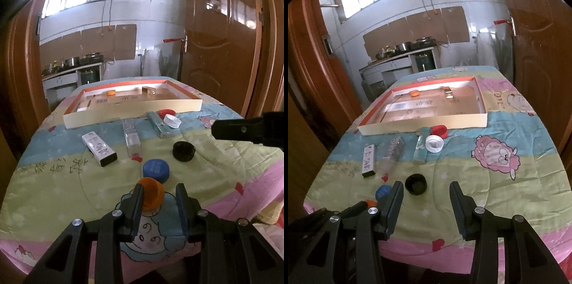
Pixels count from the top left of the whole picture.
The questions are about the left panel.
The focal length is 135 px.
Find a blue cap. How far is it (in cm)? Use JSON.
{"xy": [156, 171], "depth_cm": 14.1}
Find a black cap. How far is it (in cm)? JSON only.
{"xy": [184, 151], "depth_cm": 16.8}
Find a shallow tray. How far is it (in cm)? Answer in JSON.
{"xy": [132, 112], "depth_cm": 24.9}
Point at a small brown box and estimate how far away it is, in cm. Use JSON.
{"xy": [148, 90], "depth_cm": 36.1}
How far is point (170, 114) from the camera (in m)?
0.254
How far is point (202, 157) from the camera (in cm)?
17.9
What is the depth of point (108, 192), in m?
0.130
